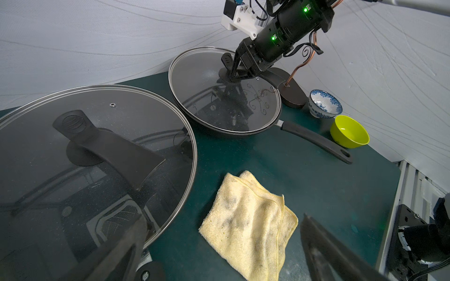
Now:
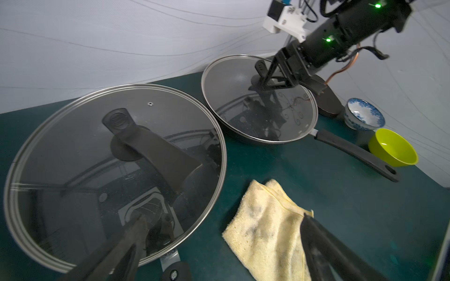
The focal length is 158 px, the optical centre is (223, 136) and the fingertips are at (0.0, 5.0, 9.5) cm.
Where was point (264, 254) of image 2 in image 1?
[240, 242]
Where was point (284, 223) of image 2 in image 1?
[258, 211]
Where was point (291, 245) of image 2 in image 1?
[265, 230]
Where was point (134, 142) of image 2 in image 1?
[92, 145]
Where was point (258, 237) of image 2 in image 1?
[234, 227]
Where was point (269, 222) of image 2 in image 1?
[244, 211]
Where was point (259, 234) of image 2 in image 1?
[234, 224]
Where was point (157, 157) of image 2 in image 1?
[117, 157]
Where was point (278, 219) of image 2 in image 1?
[253, 207]
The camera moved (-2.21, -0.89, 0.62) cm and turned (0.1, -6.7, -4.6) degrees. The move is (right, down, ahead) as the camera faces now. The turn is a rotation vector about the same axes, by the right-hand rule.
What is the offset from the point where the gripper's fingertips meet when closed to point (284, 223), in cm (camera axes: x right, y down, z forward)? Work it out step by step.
Match in image 1: (258, 211)
Lens distortion: small
With the camera's turn undone = (258, 211) rotated by (-0.1, 6.7, 4.6) degrees = (272, 217)
Parallax in x = 272 - 284 = -12 px
Pixels from centre = 272 - 223 = 49 px
Depth = (focal length · move right - pixels from centre · move ahead) / parallax = (158 · (-2.21) - 49 · 0.62) / (-12) = (-349.18 - 30.38) / (-12) = -379.56 / (-12) = 31.6 cm
Right of the camera ≈ 12.3 cm
Down from the camera ≈ 16.4 cm
Offset = (right, down, depth) - fingertips = (12.3, 16.4, 31.6) - (0.0, 5.0, 9.5) = (12.3, 11.4, 22.1) cm
Is that point where the fingertips would close? no
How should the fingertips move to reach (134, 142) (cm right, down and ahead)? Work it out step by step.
Match in image 1: (92, 145)
Lens distortion: small
With the camera's turn undone = (92, 145) rotated by (-0.1, 6.7, 4.6) degrees = (120, 136)
Parallax in x = 120 - 134 = -14 px
Pixels from centre = 120 - 223 = -103 px
Depth = (focal length · move right - pixels from centre · move ahead) / parallax = (158 · (-2.21) - (-103) · 0.62) / (-14) = (-349.18 - (-63.86)) / (-14) = -285.32 / (-14) = 20.4 cm
Right of the camera = (x - centre x) · depth / focal length = (134 - 223) · 20.4 / 158 = -11.5 cm
Down from the camera = (y - centre y) · depth / focal length = (142 - 136) · 20.4 / 158 = 0.8 cm
Offset = (right, down, depth) - fingertips = (-11.5, 0.8, 20.4) - (0.0, 5.0, 9.5) = (-11.5, -4.2, 10.9) cm
Is that point where the fingertips would close? no
